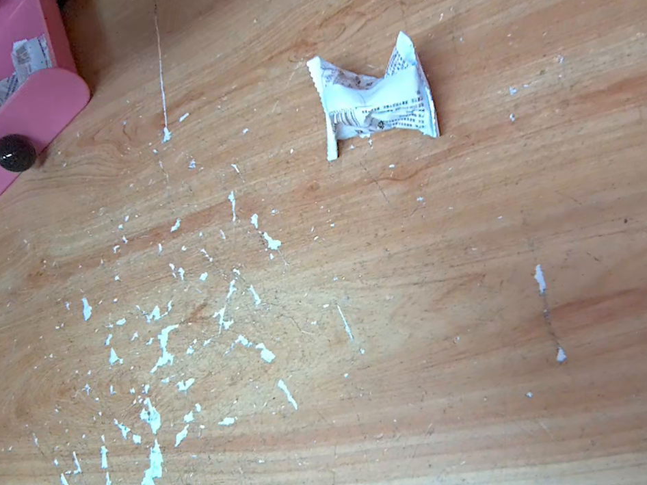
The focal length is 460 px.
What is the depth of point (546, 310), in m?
0.21
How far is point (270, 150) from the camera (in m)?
0.31
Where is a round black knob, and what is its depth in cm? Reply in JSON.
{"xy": [16, 153], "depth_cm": 40.7}
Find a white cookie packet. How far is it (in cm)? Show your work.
Location: (371, 105)
Endpoints: (323, 105), (426, 83)
Size in pixels = sqrt((426 - 323)^2 + (105 - 83)^2) = 105 px
Physical size ≈ 5.8 cm
Depth = focal length * physical size / size in pixels = 460 * 5.8 / 105 = 25.4 cm
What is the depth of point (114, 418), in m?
0.31
